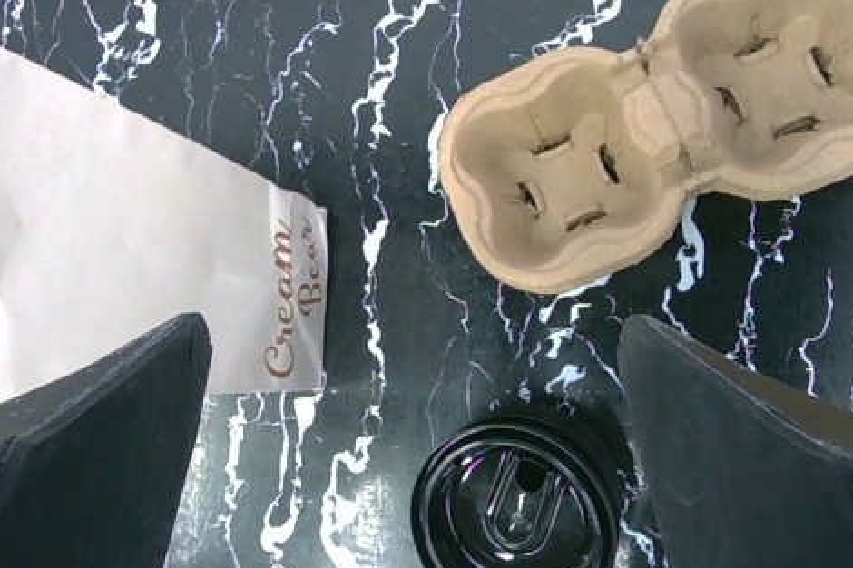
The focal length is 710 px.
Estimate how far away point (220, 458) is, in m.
0.441
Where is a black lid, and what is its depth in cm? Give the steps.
Pixel: (516, 501)
Edges: (412, 511), (617, 531)
Size in pixels = sqrt((617 - 412)**2 + (531 - 511)**2) = 206 px
Actual size ~ 8.9 cm
Depth = focal length * actual size / size in pixels = 710 * 8.9 / 206 = 30.7 cm
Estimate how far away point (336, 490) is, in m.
0.413
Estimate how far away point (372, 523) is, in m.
0.403
